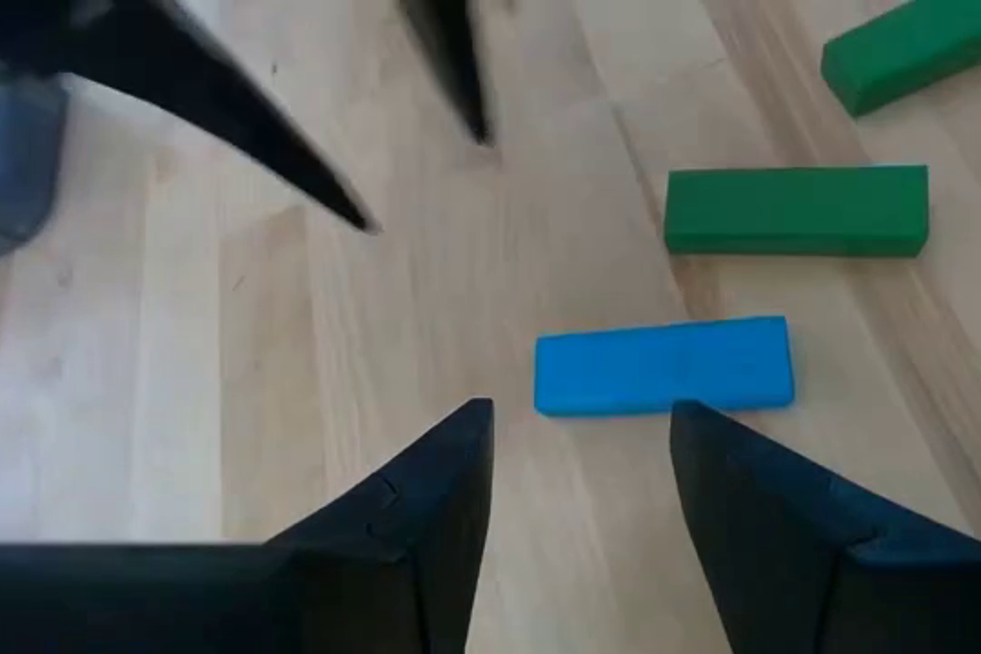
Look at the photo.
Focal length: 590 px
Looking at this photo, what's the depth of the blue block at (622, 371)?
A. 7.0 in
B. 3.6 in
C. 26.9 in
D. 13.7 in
A
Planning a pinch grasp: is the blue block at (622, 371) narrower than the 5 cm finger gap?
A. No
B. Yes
B
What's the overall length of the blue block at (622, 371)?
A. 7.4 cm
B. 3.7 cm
A
